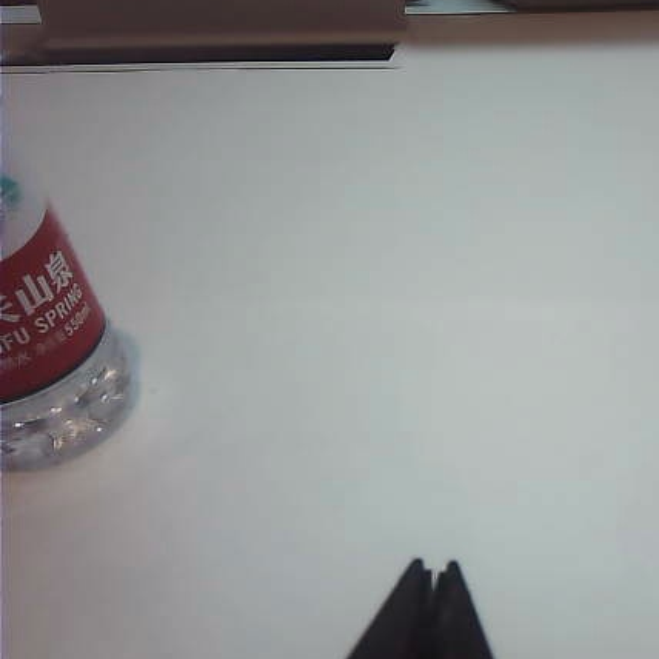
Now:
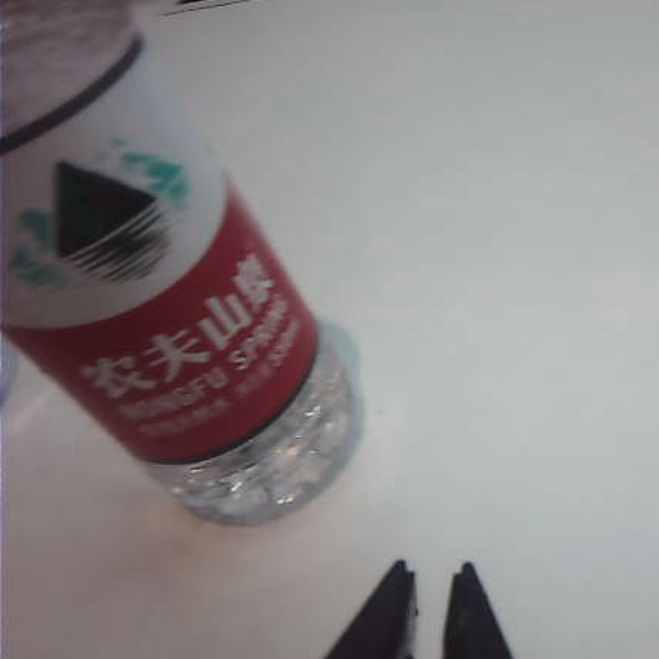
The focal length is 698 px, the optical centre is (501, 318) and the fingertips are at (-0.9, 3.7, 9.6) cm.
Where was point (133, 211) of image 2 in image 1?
out of view
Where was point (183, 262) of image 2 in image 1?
[11, 246]
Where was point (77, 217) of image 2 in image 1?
out of view
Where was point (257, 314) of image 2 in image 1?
[59, 294]
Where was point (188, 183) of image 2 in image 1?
[21, 195]
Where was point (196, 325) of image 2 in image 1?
[13, 293]
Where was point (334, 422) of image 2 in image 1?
[110, 395]
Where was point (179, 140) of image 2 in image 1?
[18, 165]
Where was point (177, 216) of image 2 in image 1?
[11, 214]
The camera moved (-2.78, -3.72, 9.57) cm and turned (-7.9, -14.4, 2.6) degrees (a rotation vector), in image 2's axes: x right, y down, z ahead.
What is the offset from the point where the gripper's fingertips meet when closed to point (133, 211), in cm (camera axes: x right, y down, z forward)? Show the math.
Same point in image 1: out of view, so can't triangulate
Depth by eye ≈ 14.1 cm
Right of the camera = (x − centre x) × depth / focal length = (133 − 501) × 14.1 / 698 = -7.4 cm
Down from the camera = (y − centre y) × depth / focal length = (211 − 318) × 14.1 / 698 = -2.2 cm
Offset = (right, down, depth) − fingertips = (-7.4, -2.2, 14.1) − (-0.9, 3.7, 9.6) = (-6.5, -5.9, 4.5) cm
Would closing now pinch that exact spot? no
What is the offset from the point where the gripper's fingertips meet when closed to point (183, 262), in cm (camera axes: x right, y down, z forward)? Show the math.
Same point in image 1: (11, 246)
Lens distortion: small
With the camera's turn undone = (11, 246) rotated by (7.9, 14.4, -2.6) degrees = (227, 178)
Disparity in y = 178 − 262 = -84 px
Pixels from centre = 178 − 318 = -140 px
Depth = (focal length × move down − pixels from centre × move ahead) / disparity = (698 × (-3.72) − (-140) × 9.57) / (-84) = (-2596.56 − (-1339.8)) / (-84) = -1256.76 / (-84) = 15.0 cm
Right of the camera = (x − centre x) × depth / focal length = (183 − 501) × 15.0 / 698 = -6.8 cm
Down from the camera = (y − centre y) × depth / focal length = (262 − 318) × 15.0 / 698 = -1.2 cm
Offset = (right, down, depth) − fingertips = (-6.8, -1.2, 15.0) − (-0.9, 3.7, 9.6) = (-5.9, -4.9, 5.4) cm
Would closing now pinch that exact spot? no
